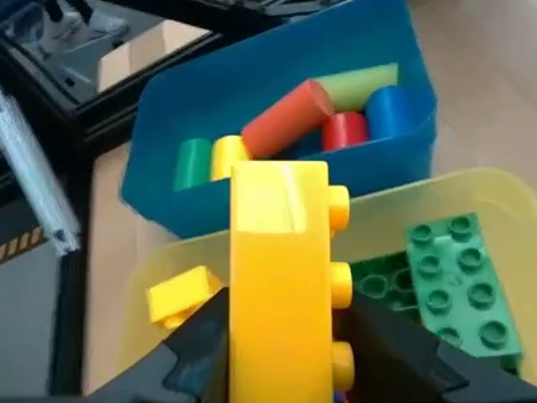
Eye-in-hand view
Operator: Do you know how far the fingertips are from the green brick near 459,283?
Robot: The gap is 10.3 cm.
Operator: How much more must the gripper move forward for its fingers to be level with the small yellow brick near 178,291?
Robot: Looks like 9.0 cm.
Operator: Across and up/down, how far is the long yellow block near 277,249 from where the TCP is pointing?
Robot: Slide 0.4 cm to the left and 2.4 cm up.
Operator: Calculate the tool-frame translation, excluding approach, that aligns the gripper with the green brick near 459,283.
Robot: To line the gripper up with the green brick near 459,283 in its own frame, it should move 7.7 cm to the right and 2.5 cm down.
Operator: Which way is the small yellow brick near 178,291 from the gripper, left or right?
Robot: left
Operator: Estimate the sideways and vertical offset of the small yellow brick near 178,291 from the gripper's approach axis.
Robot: The alignment correction needed for the small yellow brick near 178,291 in the gripper's own frame is 4.3 cm to the left and 4.3 cm down.
